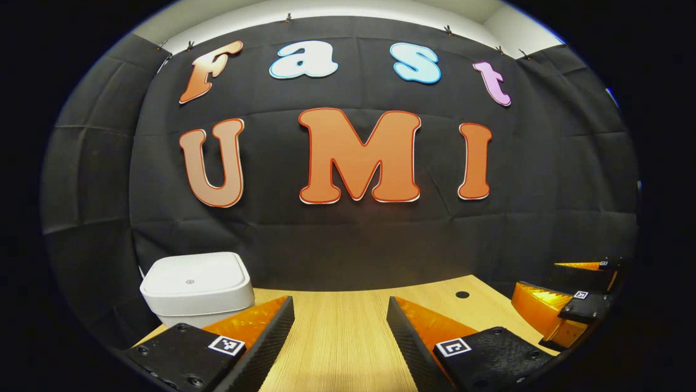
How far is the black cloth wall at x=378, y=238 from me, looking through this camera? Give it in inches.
Roughly 24 in

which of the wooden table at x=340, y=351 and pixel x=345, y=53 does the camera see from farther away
Pixel x=345, y=53

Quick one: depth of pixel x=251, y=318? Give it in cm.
Roughly 9 cm

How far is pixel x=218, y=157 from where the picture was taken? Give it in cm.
Roughly 52 cm

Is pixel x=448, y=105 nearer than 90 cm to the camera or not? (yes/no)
Yes

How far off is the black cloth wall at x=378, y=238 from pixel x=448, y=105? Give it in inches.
Roughly 21 in

